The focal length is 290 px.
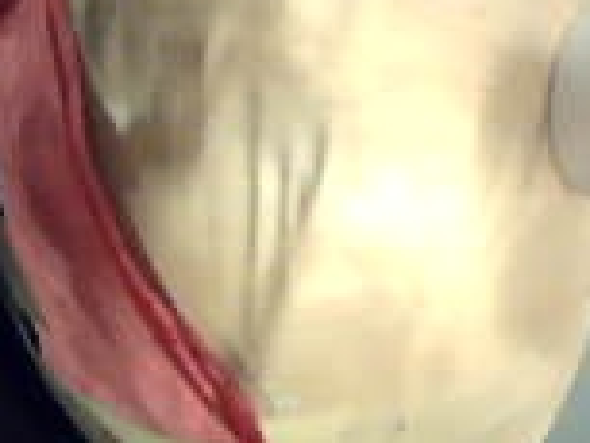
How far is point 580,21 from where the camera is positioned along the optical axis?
0.289ft

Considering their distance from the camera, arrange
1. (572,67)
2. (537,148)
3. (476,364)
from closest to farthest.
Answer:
(572,67) → (537,148) → (476,364)

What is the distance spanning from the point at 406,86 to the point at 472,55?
0.136ft

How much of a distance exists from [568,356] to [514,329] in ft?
0.493

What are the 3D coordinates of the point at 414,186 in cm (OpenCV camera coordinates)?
(5.5, -1.5, 13.6)

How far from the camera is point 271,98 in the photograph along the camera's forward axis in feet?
0.383

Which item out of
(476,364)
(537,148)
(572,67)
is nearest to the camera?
(572,67)

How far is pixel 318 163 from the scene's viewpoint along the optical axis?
0.420ft

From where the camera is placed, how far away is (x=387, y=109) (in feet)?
0.393

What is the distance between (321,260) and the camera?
146mm

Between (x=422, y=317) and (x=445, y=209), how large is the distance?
6.9 centimetres

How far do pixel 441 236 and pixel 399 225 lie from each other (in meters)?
0.028

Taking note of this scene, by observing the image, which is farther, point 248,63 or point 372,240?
point 372,240

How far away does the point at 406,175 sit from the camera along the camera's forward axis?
0.133 meters

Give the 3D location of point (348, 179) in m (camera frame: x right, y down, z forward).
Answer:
(0.023, -0.018, 0.132)

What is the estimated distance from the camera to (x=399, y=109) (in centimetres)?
12.0

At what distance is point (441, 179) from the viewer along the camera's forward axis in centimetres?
13.5

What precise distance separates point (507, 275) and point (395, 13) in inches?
7.07

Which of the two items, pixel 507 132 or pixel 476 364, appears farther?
pixel 476 364

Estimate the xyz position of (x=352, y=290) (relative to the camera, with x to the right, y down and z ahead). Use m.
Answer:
(0.026, 0.035, 0.155)

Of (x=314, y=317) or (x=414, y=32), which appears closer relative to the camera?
(x=414, y=32)

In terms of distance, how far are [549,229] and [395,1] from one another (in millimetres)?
189

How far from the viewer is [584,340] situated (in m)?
0.240
